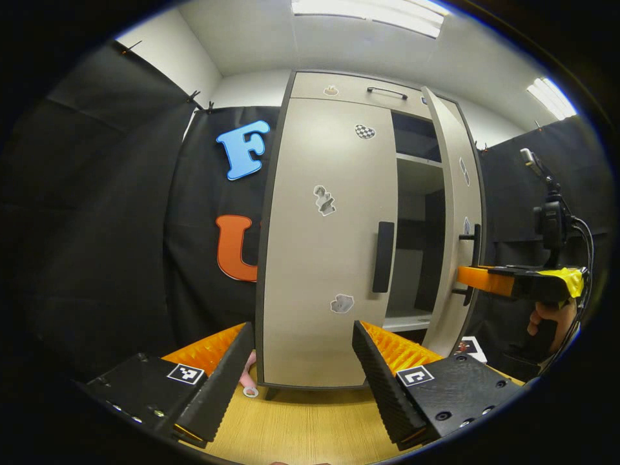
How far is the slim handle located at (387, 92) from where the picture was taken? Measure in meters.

0.382

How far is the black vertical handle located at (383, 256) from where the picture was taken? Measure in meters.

0.329

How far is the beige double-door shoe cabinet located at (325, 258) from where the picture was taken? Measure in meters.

0.357

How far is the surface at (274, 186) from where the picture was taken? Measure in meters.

0.359

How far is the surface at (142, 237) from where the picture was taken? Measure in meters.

0.539

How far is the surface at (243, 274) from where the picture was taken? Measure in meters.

0.736

